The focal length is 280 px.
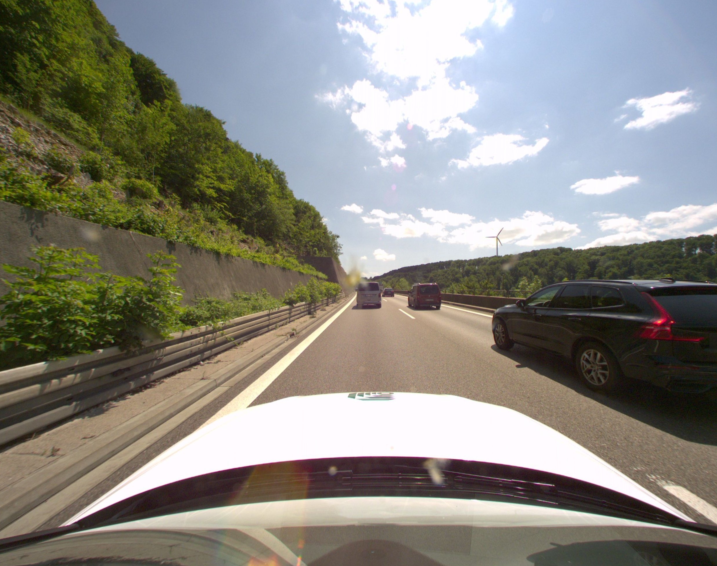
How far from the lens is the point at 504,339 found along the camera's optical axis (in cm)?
657

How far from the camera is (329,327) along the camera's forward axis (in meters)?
11.0

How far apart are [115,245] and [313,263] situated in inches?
1311

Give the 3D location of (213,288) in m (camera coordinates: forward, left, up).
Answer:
(9.40, 4.74, -0.18)

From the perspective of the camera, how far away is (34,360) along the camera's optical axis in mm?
3114

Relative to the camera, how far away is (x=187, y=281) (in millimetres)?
8165

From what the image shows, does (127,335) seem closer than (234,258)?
Yes

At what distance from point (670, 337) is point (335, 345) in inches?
245

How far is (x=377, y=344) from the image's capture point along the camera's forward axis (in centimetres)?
746

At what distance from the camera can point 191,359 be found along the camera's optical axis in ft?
16.5

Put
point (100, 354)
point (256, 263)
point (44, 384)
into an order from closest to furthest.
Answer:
1. point (44, 384)
2. point (100, 354)
3. point (256, 263)

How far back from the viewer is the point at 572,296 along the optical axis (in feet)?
15.2

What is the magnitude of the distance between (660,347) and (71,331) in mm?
6701

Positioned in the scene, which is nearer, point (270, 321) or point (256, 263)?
point (270, 321)

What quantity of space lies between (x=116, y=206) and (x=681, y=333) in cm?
1113

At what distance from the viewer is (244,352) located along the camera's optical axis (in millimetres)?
6303

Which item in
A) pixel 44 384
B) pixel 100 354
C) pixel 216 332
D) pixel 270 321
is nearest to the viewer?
pixel 44 384

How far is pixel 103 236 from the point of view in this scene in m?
5.97

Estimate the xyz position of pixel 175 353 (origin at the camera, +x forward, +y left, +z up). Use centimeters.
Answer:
(470, 299, -115)

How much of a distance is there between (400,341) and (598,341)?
472 cm

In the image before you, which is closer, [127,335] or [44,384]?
[44,384]

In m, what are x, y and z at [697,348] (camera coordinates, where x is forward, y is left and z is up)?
(2.78, -3.49, -0.67)

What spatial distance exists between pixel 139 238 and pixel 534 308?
29.4 feet
